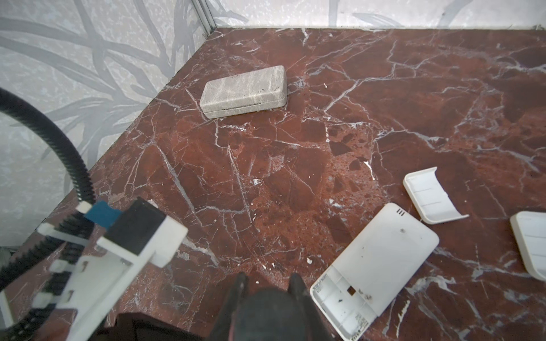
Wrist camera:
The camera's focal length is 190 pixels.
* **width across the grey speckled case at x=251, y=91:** 72 mm
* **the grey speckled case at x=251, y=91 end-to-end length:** 162 mm
